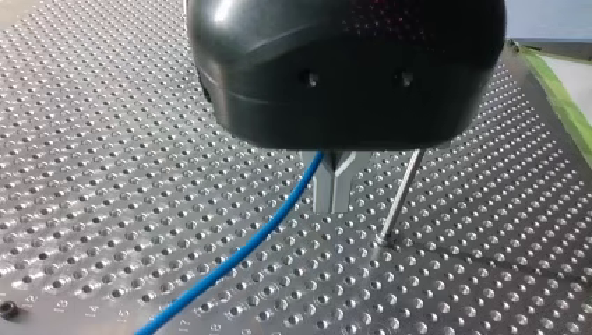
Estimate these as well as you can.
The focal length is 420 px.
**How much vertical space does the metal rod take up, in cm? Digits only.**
9.4

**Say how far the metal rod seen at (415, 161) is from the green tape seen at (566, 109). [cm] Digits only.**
43.5

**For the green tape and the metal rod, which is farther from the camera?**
green tape

